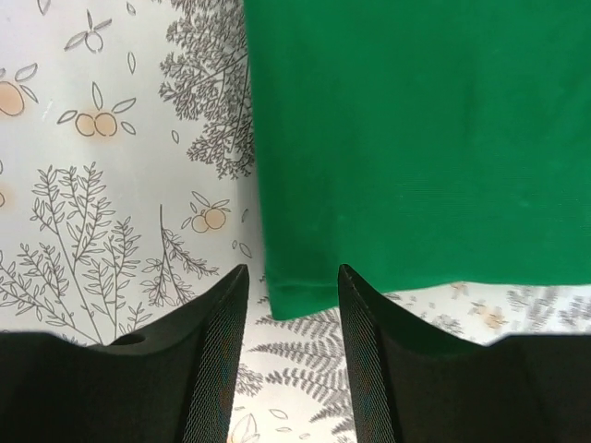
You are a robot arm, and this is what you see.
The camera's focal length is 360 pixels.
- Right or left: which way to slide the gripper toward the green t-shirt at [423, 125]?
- right
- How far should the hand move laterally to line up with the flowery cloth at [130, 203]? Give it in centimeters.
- left by 7.4 cm
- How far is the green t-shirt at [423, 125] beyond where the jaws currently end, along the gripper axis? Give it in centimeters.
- roughly 6.1 cm
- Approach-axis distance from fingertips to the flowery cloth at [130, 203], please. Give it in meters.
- roughly 0.032 m
